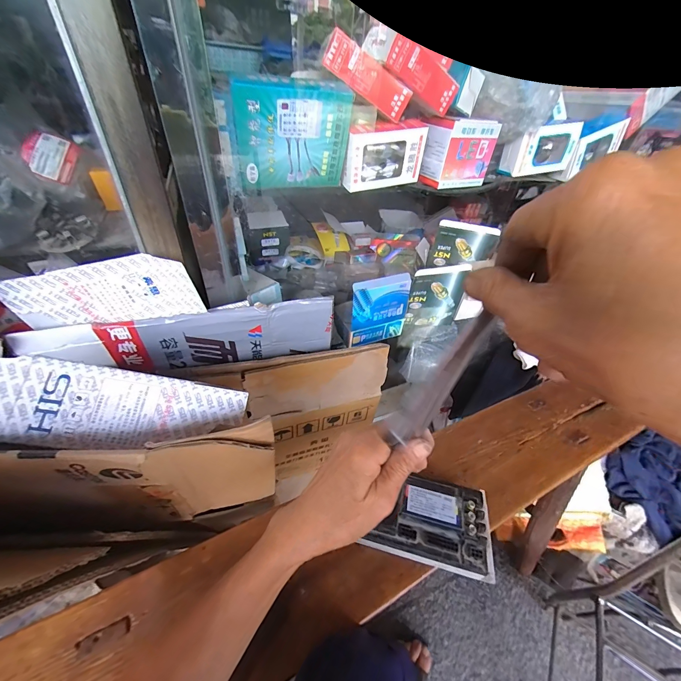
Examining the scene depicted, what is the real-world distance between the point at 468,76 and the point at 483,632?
0.978 m

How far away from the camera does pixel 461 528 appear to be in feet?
1.132

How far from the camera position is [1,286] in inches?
13.80

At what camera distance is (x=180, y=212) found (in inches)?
14.13

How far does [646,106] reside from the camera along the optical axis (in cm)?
54.6

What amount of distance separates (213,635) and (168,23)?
500 mm

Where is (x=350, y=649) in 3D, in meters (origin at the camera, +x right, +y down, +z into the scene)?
(0.009, 0.271, 0.268)

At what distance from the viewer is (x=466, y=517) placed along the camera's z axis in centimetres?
35.3

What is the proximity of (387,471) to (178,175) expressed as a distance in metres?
0.365

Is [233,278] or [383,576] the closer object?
[383,576]

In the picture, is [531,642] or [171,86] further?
[531,642]

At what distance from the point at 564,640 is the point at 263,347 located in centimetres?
84.5

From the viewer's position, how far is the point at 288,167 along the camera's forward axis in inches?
15.62

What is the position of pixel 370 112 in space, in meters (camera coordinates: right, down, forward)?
(0.039, -0.293, 0.394)

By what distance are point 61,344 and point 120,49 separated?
32.5 cm

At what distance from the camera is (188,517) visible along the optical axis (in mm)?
383

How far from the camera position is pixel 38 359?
0.290 m

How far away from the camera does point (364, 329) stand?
1.954 feet

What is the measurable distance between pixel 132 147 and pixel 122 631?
18.89 inches

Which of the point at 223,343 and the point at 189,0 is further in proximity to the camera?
the point at 223,343

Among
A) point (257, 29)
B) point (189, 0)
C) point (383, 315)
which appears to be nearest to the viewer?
point (189, 0)

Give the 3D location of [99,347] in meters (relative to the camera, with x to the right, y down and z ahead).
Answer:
(-0.312, 0.009, 0.397)

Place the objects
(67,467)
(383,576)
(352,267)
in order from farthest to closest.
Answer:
(352,267) > (383,576) > (67,467)
